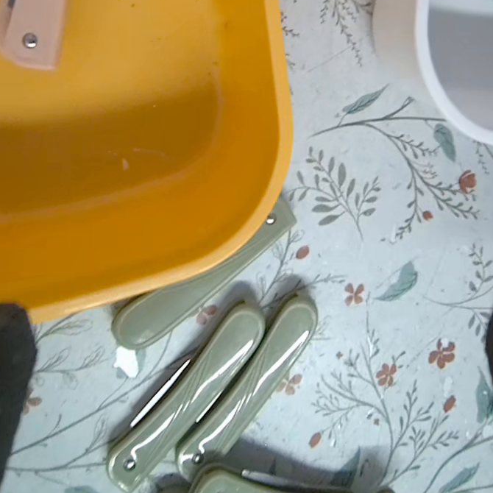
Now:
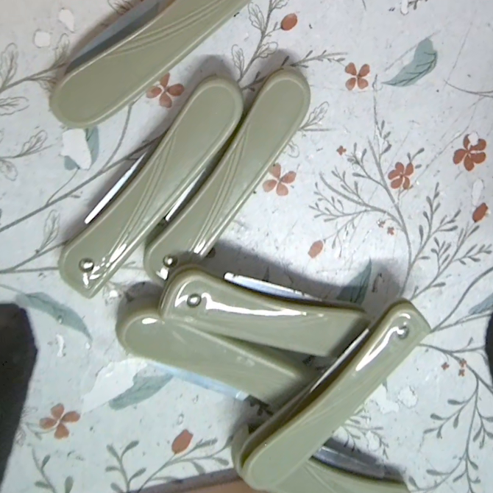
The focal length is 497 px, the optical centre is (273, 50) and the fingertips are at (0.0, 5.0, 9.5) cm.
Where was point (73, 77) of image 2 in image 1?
[133, 309]
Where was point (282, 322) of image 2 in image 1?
out of view
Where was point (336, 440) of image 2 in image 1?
out of view
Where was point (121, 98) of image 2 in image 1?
[169, 326]
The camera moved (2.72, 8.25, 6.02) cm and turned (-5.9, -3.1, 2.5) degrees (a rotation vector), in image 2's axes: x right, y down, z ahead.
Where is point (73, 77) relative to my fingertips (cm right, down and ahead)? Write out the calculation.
Match in image 1: (133, 309)
Lens distortion: small, but non-square pixels can throw off triangulation
Depth ≈ 18.9 cm
Right of the camera = (x − centre x) × depth ÷ focal length = (73 − 273) × 18.9 ÷ 497 = -7.6 cm
Down from the camera = (y − centre y) × depth ÷ focal length = (77 − 50) × 18.9 ÷ 497 = 1.0 cm
Offset = (right, down, depth) − fingertips = (-7.6, 1.0, 18.9) − (0.0, 5.0, 9.5) = (-7.6, -4.0, 9.4) cm
Would the fingertips close on that exact spot? no
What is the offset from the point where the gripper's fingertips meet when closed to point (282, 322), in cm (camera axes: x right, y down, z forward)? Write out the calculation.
Match in image 1: out of view, so can't triangulate
Depth ≈ 21.6 cm
Right of the camera ≈ 0.5 cm
Down from the camera ≈ 11.1 cm
Offset = (right, down, depth) − fingertips = (0.5, 11.1, 21.6) − (0.0, 5.0, 9.5) = (0.5, 6.1, 12.1) cm
Would the fingertips close on that exact spot? no
